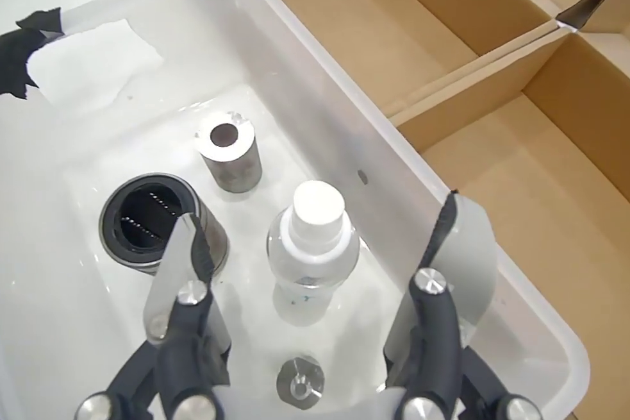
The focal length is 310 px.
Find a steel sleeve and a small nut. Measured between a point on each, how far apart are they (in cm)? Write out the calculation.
Steel sleeve: pixel (230, 156), depth: about 19.1 cm
Small nut: pixel (300, 382), depth: about 19.2 cm
Gap across the image: about 14.9 cm
Depth gap = 19.2 - 19.1 = 0.1 cm
Total distance = sqrt(gap across the image^2 + depth gap^2) = sqrt(14.9^2 + 0.1^2) = 14.9 cm
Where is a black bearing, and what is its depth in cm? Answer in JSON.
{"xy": [142, 226], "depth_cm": 17.9}
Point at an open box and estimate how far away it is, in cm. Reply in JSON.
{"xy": [563, 242], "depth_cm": 23.2}
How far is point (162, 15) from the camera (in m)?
0.189
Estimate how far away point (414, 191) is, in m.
0.149
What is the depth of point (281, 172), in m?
0.244
